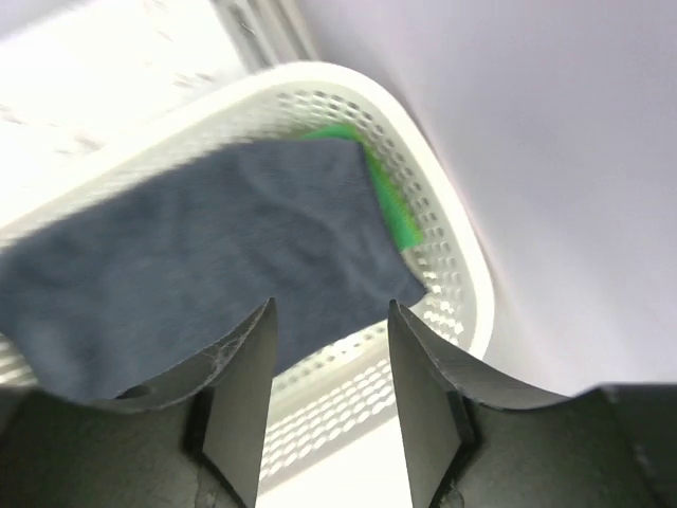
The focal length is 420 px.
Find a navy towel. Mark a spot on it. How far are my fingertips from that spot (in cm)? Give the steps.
Where the fingertips would meet: pixel (331, 312), depth ≈ 14.9 cm
Navy towel: pixel (113, 293), depth ≈ 30.1 cm
Ahead = object depth − fingertip depth = 30.1 − 14.9 = 15.2 cm
Right of the fingertips ≈ -16.1 cm
Down from the fingertips ≈ 0.8 cm
Distance = √(ahead² + right² + down²) = √(15.2² + (-16.1)² + 0.8²) = 22.2 cm
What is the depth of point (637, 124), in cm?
12.3
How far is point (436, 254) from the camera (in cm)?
30.2
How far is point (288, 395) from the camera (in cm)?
34.4
